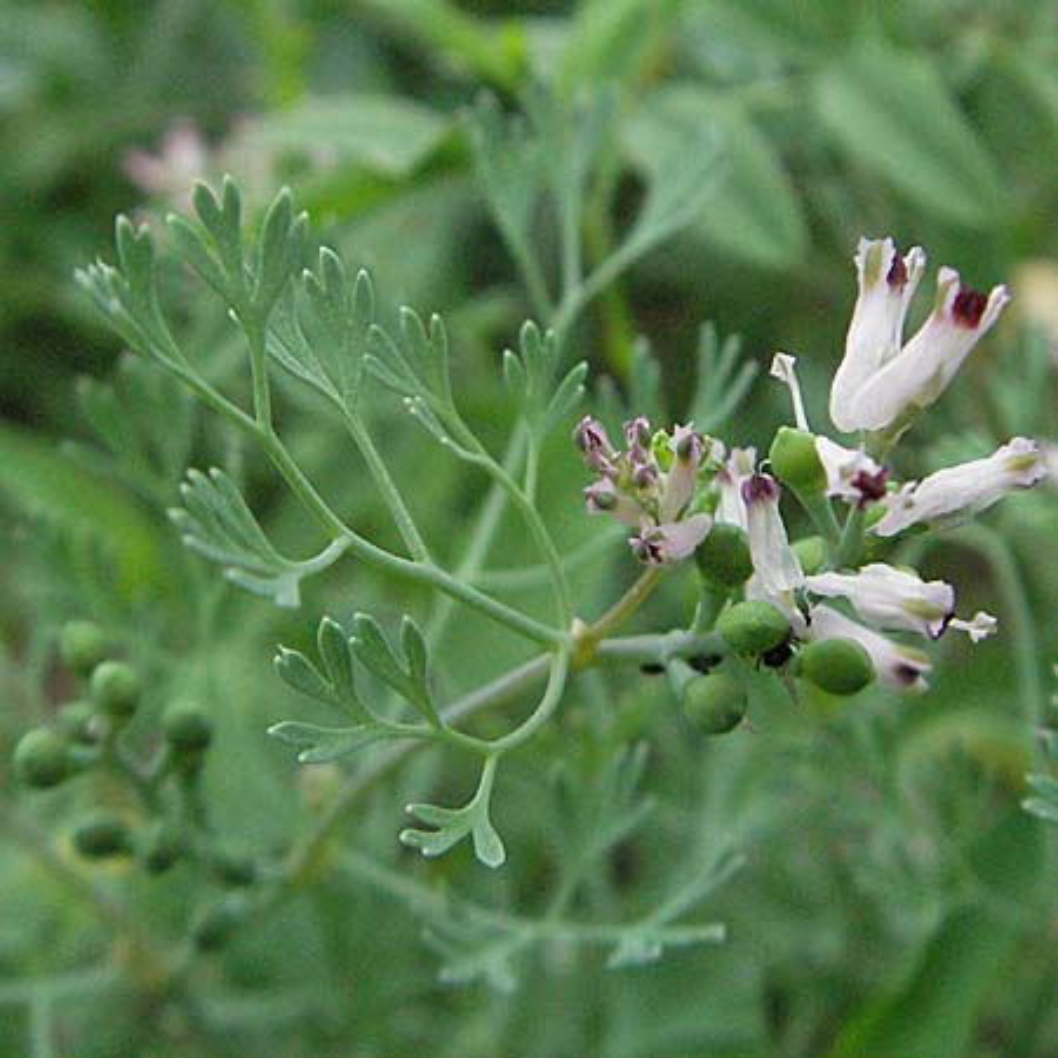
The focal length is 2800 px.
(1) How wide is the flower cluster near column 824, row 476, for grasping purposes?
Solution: 0.014 m
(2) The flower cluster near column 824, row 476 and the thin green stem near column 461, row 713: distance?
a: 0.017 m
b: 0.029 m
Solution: a
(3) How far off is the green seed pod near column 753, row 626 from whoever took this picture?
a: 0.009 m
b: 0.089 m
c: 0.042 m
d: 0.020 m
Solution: b
